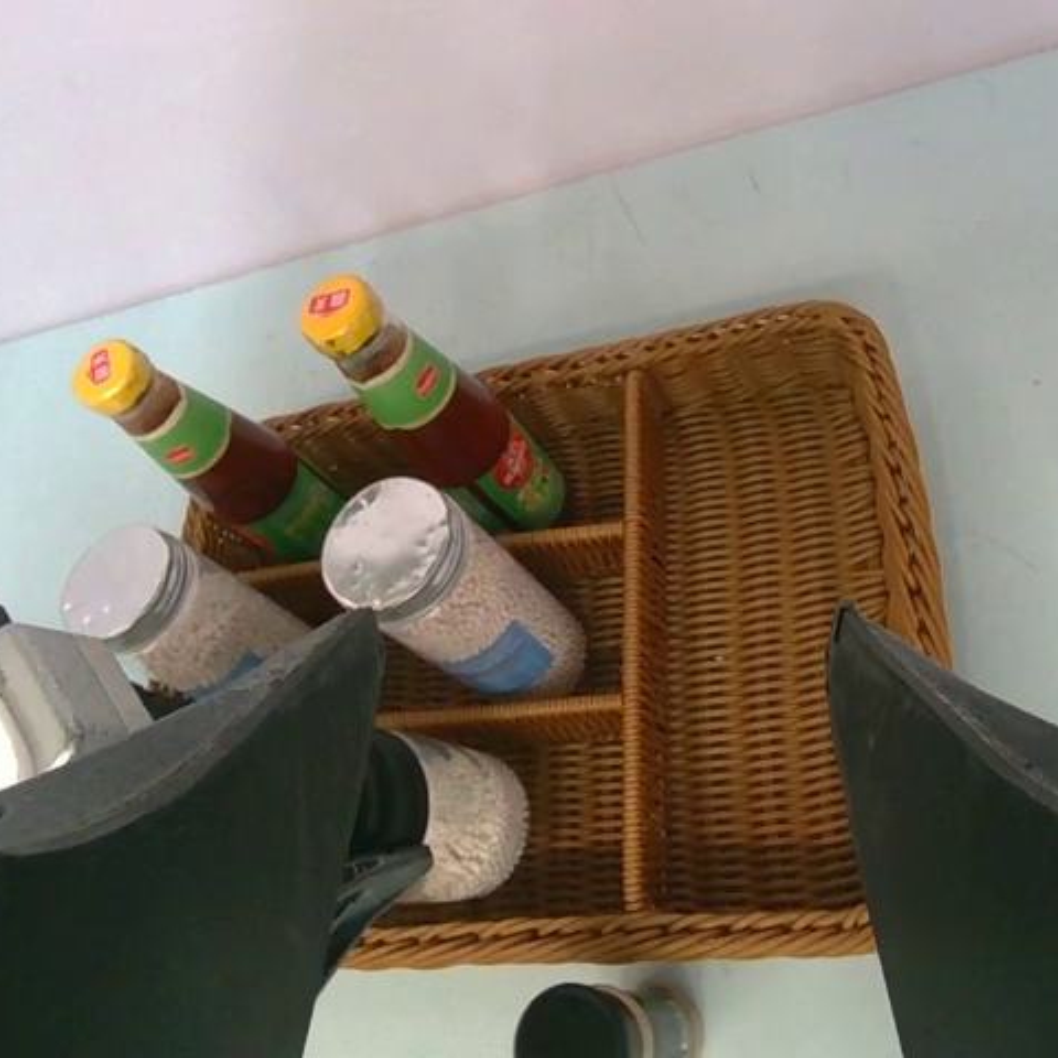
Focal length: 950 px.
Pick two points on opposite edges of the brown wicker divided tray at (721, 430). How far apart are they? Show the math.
Real size ≈ 29.2 cm
Edges: (636, 340), (651, 959)
Apparent size = √((651 − 636)² + (959 − 340)²) = 619 px
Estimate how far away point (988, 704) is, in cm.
10.6
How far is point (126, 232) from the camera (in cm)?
70.0
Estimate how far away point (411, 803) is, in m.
0.34
